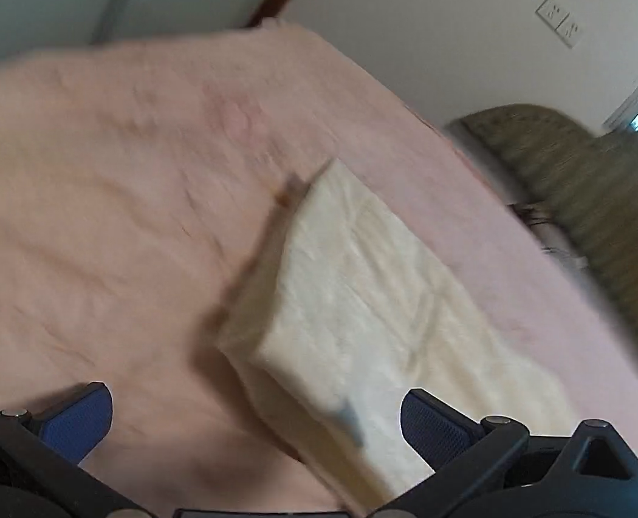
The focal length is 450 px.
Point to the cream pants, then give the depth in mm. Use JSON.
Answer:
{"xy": [365, 301], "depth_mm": 228}

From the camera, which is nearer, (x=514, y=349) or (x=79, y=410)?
(x=79, y=410)

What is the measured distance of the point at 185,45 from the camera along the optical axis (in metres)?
0.352

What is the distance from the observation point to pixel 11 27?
1.687ft

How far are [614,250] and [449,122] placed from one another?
815 mm

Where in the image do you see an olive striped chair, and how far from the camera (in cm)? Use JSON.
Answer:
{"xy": [634, 240], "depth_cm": 145.7}

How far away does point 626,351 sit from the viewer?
1665mm

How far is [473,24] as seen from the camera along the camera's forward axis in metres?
1.343

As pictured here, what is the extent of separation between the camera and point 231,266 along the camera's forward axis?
8.62 inches

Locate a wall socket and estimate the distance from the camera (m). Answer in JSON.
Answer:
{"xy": [559, 21], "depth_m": 1.249}

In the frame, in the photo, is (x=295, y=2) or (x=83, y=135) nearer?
(x=83, y=135)

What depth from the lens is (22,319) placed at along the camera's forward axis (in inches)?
5.45

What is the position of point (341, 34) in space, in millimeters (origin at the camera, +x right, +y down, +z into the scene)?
(97, -802, 1481)

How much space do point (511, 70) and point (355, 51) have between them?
0.557 metres

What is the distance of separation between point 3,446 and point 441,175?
0.631 m

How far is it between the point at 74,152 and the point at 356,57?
1.496 meters

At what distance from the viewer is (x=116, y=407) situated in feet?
0.485

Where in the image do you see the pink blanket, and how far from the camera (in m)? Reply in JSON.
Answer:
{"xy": [25, 211], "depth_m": 0.159}

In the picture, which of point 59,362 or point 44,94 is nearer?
point 59,362

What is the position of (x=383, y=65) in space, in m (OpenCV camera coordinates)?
(0.239, -0.682, 1.497)

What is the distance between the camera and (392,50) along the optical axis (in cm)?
146.3
